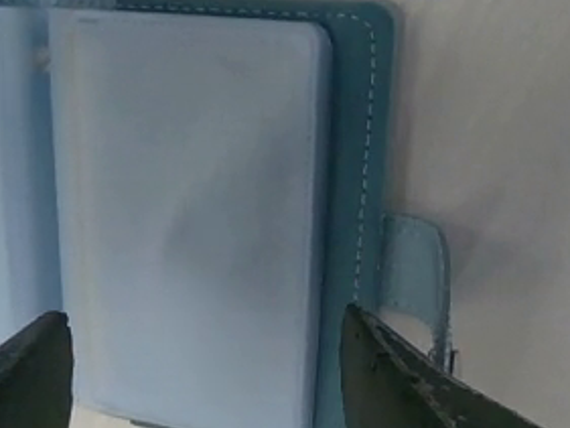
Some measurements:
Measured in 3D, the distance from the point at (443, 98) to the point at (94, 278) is 8.7 centimeters.
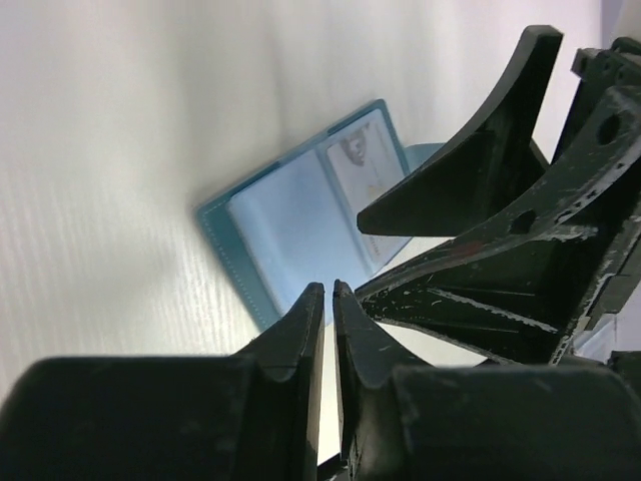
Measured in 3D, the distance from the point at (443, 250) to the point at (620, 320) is 69.4 centimeters.
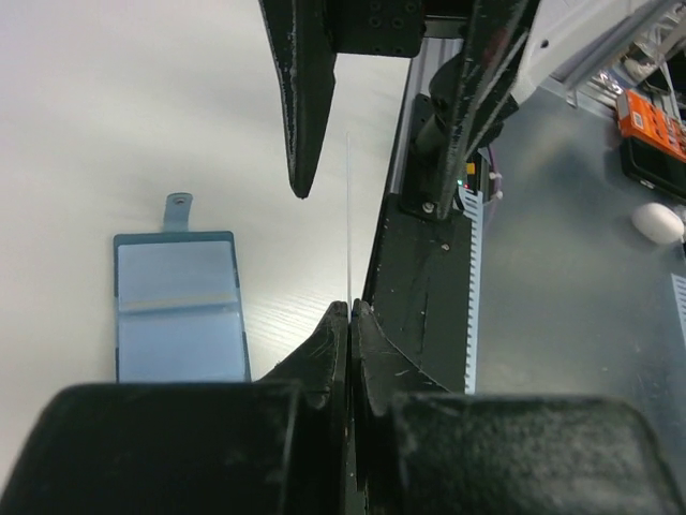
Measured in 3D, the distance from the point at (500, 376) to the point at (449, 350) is 6.7 centimeters.
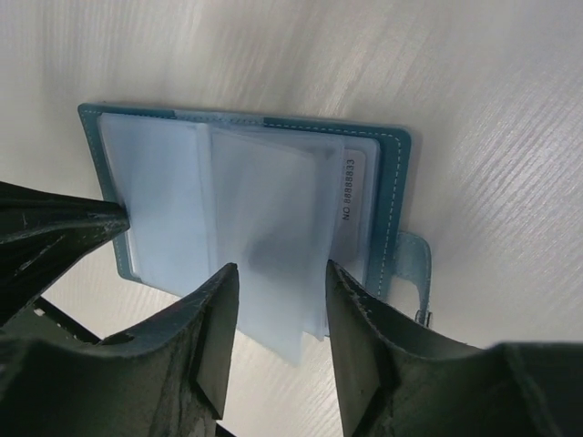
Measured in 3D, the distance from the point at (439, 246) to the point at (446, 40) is 7.3 centimeters.
